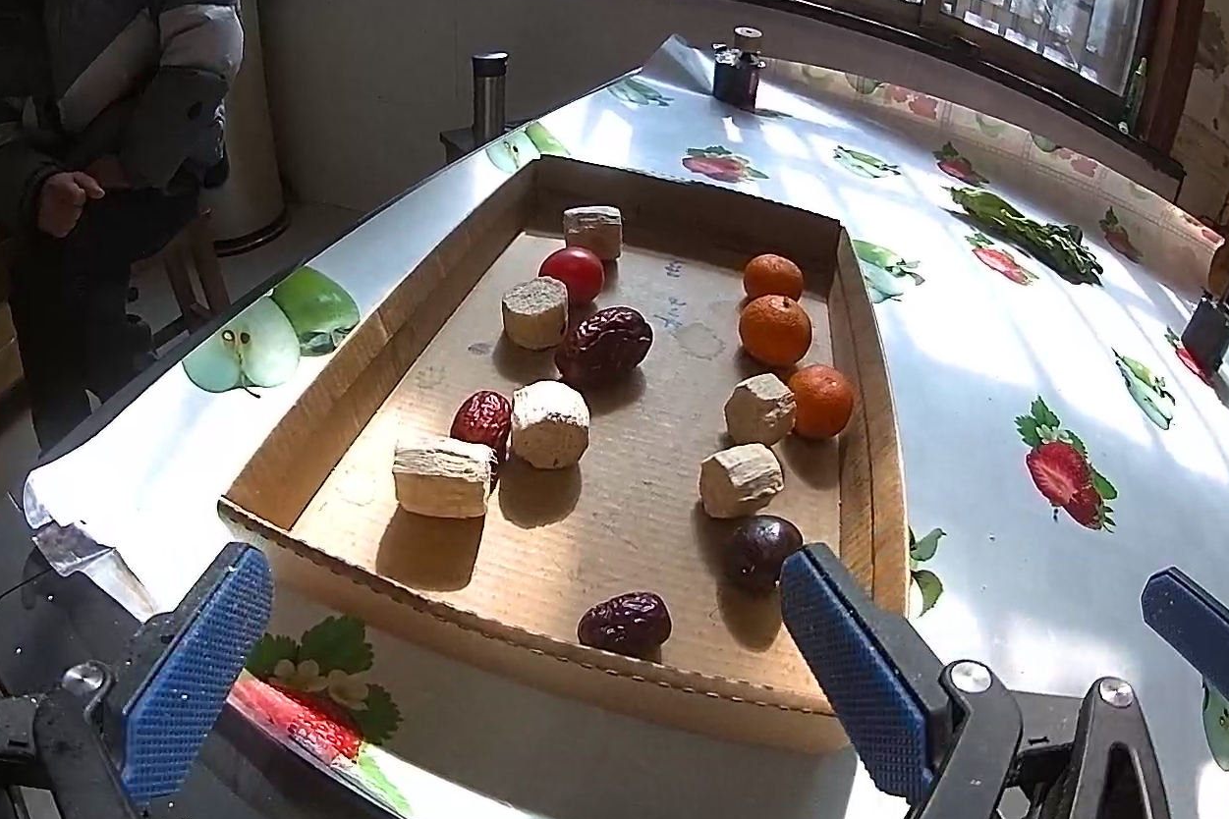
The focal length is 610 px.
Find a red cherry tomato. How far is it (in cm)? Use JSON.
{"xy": [581, 272], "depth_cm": 28.9}
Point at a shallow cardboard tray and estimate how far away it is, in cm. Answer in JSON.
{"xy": [493, 591], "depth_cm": 18.5}
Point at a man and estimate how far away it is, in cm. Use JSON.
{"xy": [95, 32], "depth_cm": 62.3}
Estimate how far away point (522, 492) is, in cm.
21.5
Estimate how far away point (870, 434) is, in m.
0.210
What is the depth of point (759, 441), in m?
0.220
